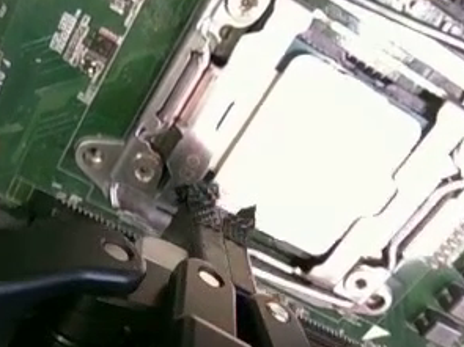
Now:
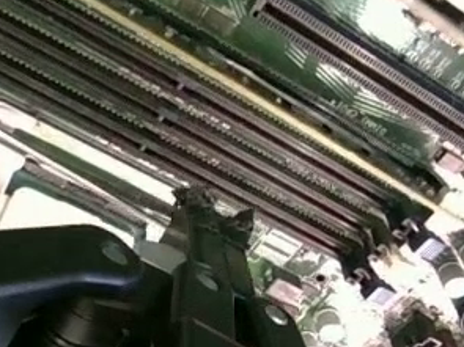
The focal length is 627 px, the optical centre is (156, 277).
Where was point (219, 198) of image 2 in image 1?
out of view
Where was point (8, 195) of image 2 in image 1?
[278, 71]
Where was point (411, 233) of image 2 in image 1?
out of view
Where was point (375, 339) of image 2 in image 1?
out of view
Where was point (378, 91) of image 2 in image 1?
out of view
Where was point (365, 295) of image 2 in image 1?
out of view
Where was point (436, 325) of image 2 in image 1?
out of view
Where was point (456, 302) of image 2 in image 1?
out of view
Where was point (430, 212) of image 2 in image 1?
out of view
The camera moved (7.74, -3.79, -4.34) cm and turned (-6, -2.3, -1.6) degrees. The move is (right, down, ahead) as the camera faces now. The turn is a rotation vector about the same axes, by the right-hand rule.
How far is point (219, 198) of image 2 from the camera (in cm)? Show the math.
Match in image 1: out of view, so can't triangulate
Depth ≈ 18.0 cm
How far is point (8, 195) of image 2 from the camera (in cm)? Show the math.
Match in image 1: (278, 71)
Lens distortion: small
Corrected for the turn = (278, 71) rotated by (6, 2.3, 1.6) degrees = (317, -3)
Disparity in x = 317 − 8 = 309 px
Pixels from centre = 317 − 156 = 161 px
Depth = (focal length × move right − pixels from centre × move ahead) / disparity = (627 × 7.74 − 161 × (-4.34)) / 309 = (4852.98 − (-698.74)) / 309 = 5551.72 / 309 = 18.0 cm
